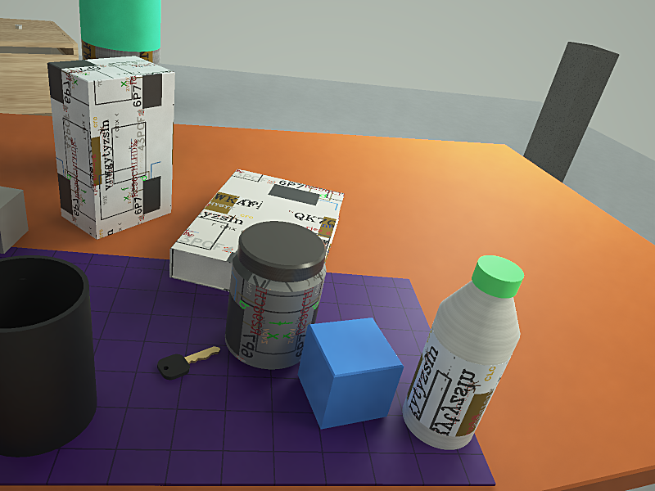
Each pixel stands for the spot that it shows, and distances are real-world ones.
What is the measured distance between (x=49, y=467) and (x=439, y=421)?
0.840ft

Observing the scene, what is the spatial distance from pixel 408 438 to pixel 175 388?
177mm

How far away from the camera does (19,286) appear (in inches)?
13.23

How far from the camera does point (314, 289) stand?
1.284ft

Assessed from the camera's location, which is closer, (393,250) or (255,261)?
(255,261)

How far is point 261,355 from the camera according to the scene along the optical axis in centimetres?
40.8

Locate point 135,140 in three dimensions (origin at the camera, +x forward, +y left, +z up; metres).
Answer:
(0.524, 0.192, 0.105)

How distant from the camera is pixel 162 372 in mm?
396

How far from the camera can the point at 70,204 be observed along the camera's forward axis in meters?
0.545

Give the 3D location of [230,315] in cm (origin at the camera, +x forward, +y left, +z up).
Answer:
(41.2, 7.6, -5.5)

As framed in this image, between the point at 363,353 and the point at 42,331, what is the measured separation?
206 mm

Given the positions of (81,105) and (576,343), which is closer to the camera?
(81,105)

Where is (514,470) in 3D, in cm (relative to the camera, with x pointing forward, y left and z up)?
(38.4, -13.7, -16.5)

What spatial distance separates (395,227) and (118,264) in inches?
13.40

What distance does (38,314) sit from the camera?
35.2 centimetres

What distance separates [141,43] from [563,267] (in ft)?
1.905

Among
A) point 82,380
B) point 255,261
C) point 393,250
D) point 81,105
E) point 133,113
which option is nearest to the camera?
point 82,380

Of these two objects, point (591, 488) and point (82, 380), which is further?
point (591, 488)

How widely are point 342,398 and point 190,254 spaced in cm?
20.8

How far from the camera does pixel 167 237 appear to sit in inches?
22.26

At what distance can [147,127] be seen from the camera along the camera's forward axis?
53.0cm

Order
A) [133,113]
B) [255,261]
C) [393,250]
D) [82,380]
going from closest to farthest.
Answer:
1. [82,380]
2. [255,261]
3. [133,113]
4. [393,250]

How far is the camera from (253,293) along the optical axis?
0.381 metres
